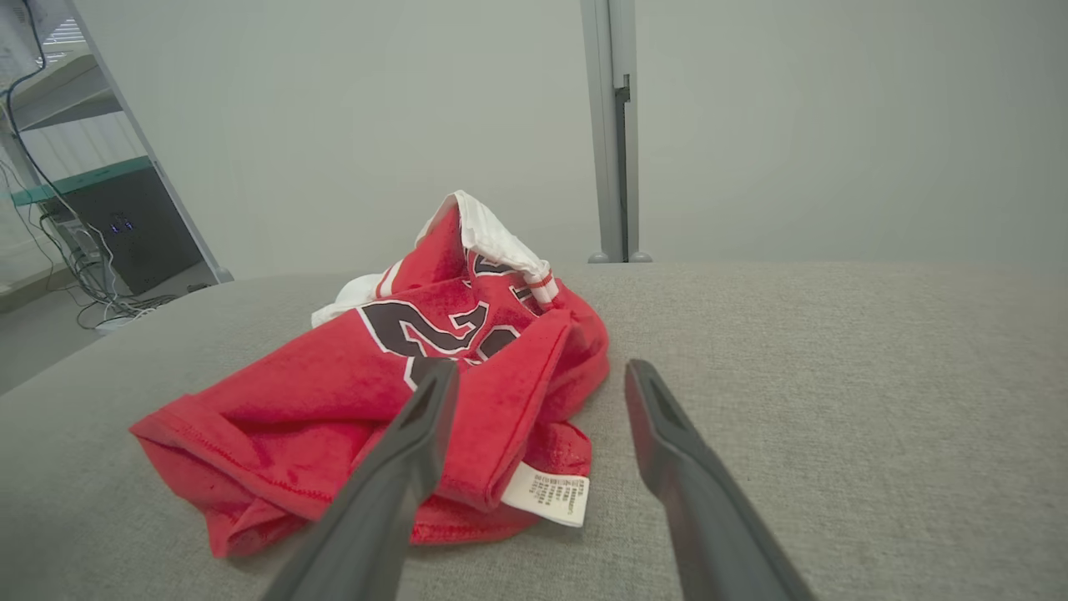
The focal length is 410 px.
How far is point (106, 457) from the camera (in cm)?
25.1
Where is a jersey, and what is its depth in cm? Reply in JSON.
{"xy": [400, 367], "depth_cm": 19.4}
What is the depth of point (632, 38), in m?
0.54
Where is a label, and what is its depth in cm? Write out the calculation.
Position in the image: (547, 492)
Endpoints: (541, 515), (550, 474)
Apparent size = √((550 − 541)² + (515 − 474)²) = 42 px
True size ≈ 1.6 cm
Depth = focal length × true size ÷ apparent size = 410 × 1.6 ÷ 42 = 15.6 cm
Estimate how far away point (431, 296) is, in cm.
25.6
